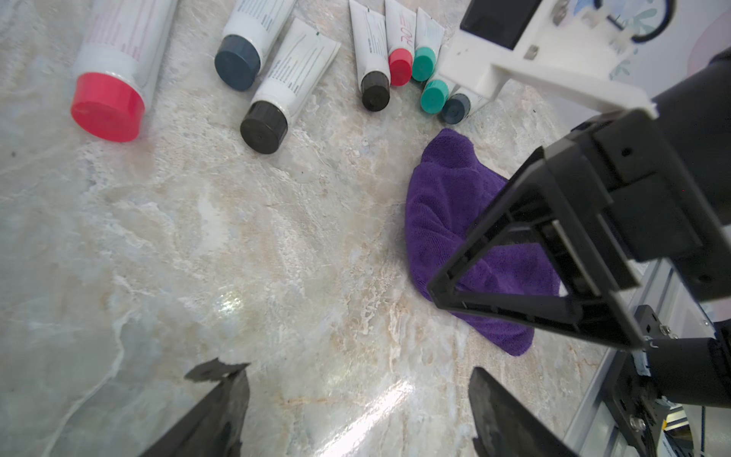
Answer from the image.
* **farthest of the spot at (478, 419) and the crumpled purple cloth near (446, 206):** the crumpled purple cloth near (446, 206)
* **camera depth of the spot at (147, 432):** 117 millimetres
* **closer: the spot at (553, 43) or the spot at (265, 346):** the spot at (553, 43)
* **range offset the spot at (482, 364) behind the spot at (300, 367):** 58 millimetres
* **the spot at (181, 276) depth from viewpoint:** 141 millimetres
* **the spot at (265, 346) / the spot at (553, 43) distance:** 202 millimetres
